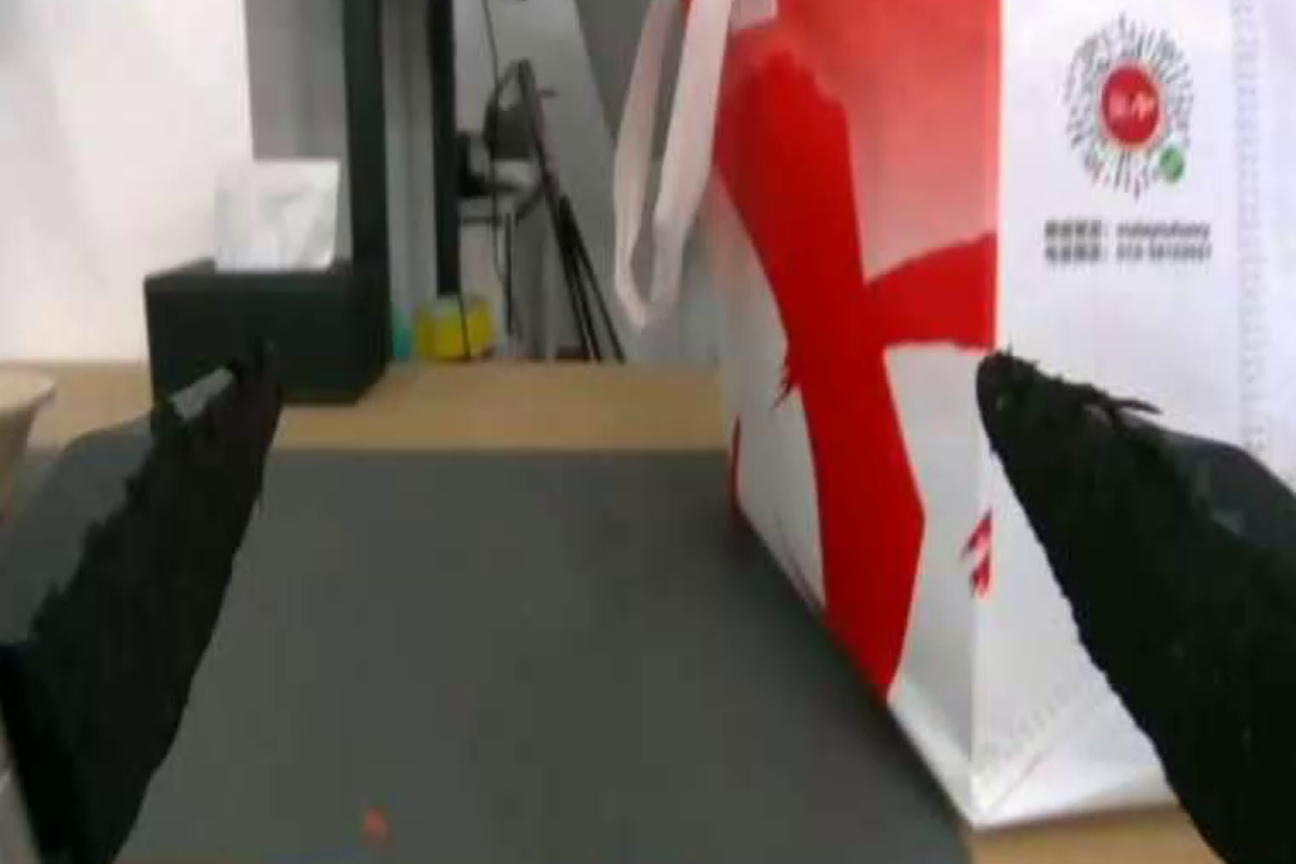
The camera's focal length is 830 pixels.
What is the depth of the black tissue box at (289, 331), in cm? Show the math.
Physical span ~ 22.7 cm
Edges: (148, 330), (388, 333)
Span in pixels = sqrt((388 - 148)**2 + (333 - 330)**2) = 240 px
Distance = focal length * physical span / span in pixels = 830 * 22.7 / 240 = 78.5 cm
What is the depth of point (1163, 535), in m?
0.084
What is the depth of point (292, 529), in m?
0.549
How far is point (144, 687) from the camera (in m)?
0.081
